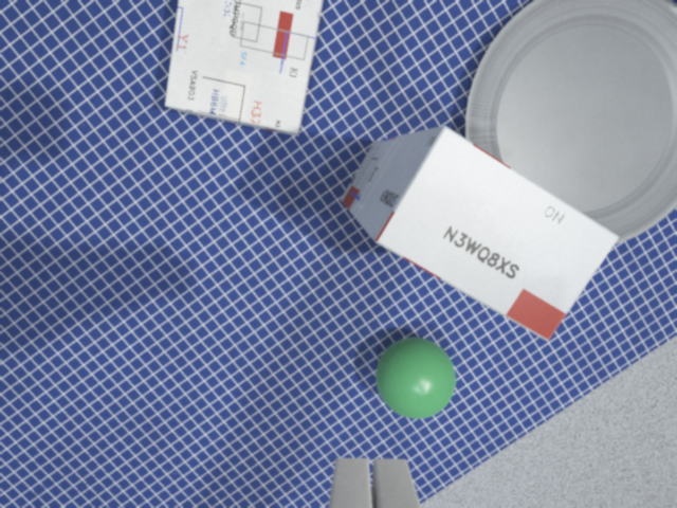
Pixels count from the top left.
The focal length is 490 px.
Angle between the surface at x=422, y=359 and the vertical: 39 degrees
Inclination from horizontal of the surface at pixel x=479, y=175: 0 degrees
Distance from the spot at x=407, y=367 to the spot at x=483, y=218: 18 cm
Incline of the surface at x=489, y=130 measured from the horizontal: 25 degrees
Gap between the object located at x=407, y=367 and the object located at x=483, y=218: 6 cm
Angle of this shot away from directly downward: 12 degrees
